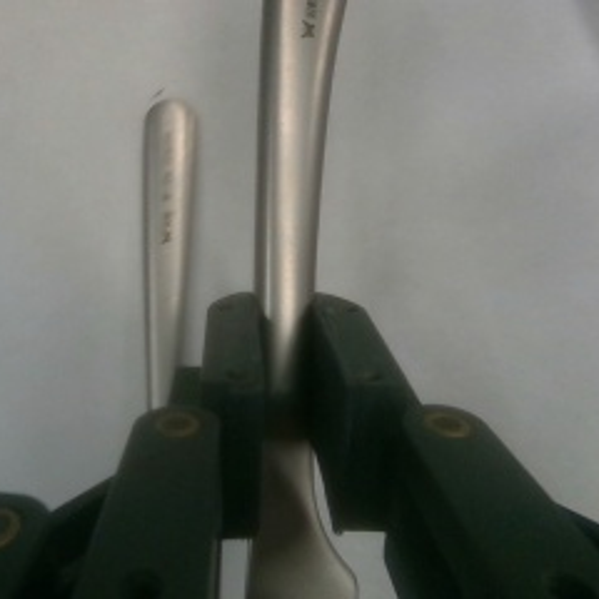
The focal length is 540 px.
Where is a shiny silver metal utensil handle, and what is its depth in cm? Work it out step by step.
Position in the image: (170, 138)
Endpoints: (145, 253), (188, 255)
Apparent size = sqrt((188 - 145)**2 + (255 - 253)**2) = 43 px
True size ~ 1.1 cm
Depth = focal length * true size / apparent size = 540 * 1.1 / 43 = 13.8 cm
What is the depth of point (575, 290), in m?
0.148
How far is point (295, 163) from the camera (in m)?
0.086
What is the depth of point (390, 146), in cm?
14.8
